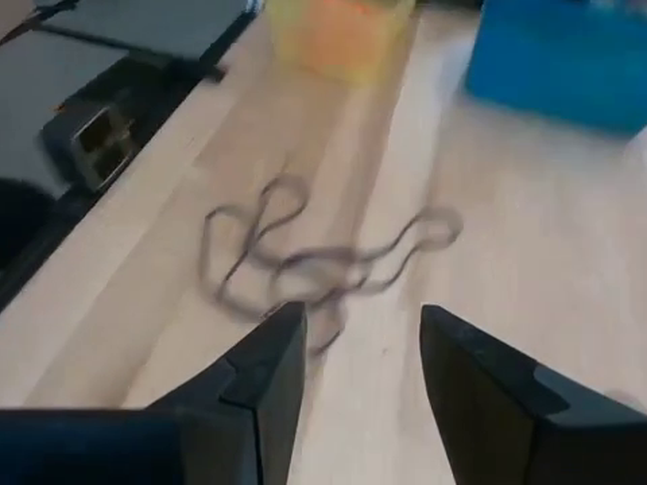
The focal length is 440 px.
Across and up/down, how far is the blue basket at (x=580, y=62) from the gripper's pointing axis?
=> 20.6 centimetres right, 7.2 centimetres up.
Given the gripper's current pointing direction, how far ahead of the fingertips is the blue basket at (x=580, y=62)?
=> Roughly 30.6 centimetres.
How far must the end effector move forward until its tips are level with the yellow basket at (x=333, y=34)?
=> Roughly 35.2 centimetres.
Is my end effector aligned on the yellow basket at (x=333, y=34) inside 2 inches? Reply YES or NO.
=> NO.
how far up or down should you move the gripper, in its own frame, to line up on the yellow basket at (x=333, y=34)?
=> 9.7 centimetres up.
